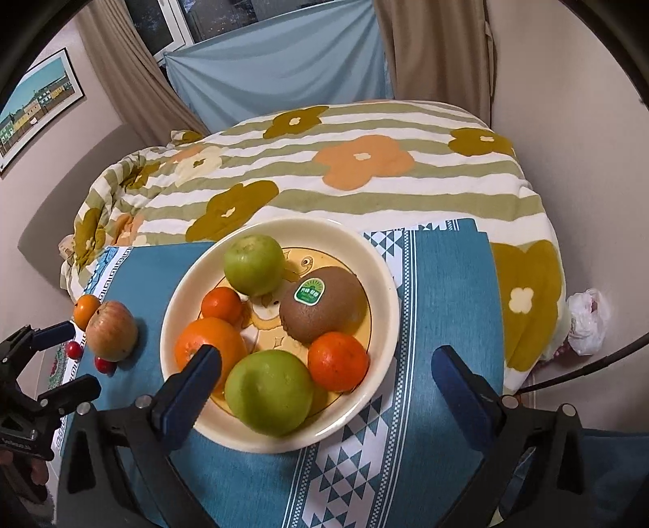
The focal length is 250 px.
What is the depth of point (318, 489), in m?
0.13
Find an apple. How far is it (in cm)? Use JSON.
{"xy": [253, 262], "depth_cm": 18.7}
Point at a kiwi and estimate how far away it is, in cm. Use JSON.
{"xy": [327, 299], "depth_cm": 16.2}
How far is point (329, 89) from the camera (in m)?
1.10
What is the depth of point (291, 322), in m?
0.17
